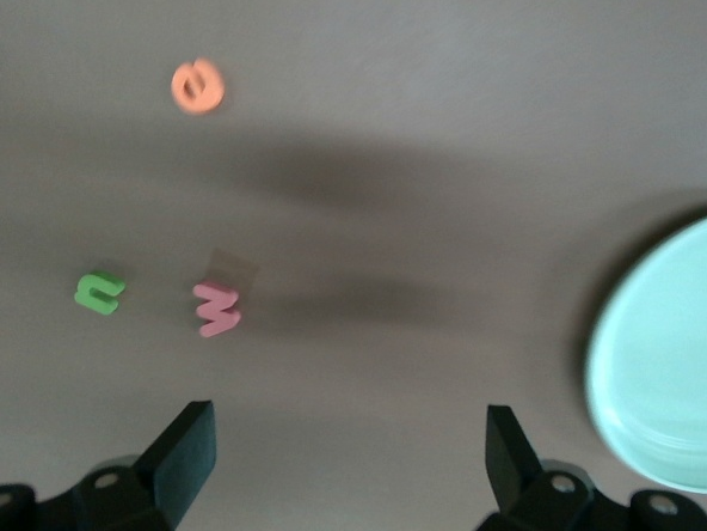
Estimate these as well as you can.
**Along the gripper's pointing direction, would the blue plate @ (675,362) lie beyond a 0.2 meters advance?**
No.

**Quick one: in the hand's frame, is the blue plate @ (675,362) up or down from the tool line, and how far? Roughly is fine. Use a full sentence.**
In the gripper's frame, the vertical correction needed to align with the blue plate @ (675,362) is 3 centimeters down.

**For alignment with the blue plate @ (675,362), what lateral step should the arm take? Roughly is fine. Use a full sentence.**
For the fingers to line up with the blue plate @ (675,362), the hand should shift 20 centimeters to the right.

